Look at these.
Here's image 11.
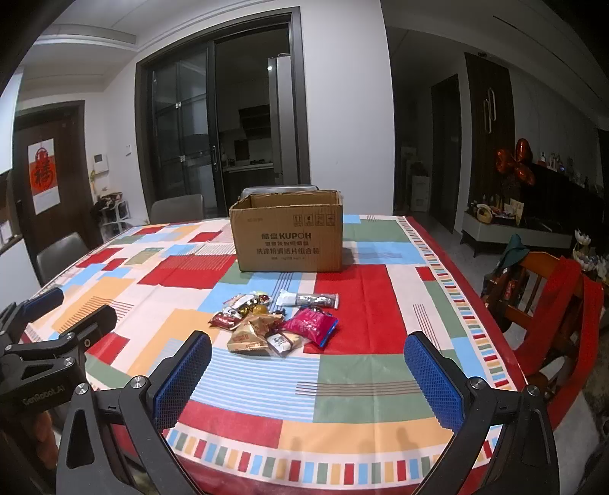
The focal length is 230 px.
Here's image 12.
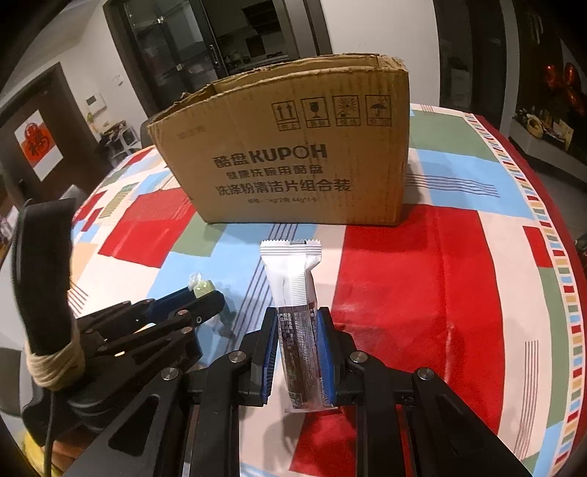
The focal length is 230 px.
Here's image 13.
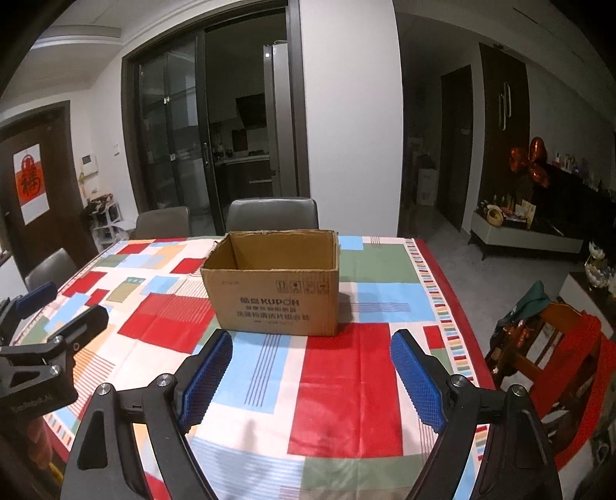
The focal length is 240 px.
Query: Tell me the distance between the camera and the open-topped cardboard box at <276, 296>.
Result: About 38.3 cm
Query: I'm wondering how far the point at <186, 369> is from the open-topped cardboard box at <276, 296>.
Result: About 30.4 cm
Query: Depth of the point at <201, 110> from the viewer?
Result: About 131.6 cm
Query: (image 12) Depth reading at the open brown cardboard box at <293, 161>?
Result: About 17.3 cm
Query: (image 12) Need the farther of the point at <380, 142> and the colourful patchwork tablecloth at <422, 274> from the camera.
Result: The colourful patchwork tablecloth at <422, 274>
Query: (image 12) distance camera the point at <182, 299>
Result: About 17.2 cm
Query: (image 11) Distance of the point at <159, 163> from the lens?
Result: About 173.0 cm
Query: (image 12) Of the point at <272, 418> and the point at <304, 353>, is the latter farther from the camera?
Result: No
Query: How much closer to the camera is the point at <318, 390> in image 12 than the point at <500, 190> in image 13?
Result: 175.6 cm
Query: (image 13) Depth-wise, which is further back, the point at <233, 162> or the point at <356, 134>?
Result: The point at <233, 162>
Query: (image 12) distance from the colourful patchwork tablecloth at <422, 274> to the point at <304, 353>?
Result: About 13.0 cm
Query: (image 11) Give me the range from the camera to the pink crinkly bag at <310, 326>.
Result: About 32.8 cm
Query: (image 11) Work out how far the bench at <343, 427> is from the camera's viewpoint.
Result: About 21.1 cm
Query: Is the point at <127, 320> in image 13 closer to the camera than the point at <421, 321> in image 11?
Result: No
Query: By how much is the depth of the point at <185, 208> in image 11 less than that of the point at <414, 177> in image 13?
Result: 211.0 cm
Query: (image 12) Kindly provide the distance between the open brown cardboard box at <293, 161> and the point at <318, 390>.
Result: About 16.3 cm
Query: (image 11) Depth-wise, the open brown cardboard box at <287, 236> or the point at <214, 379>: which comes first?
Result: The point at <214, 379>
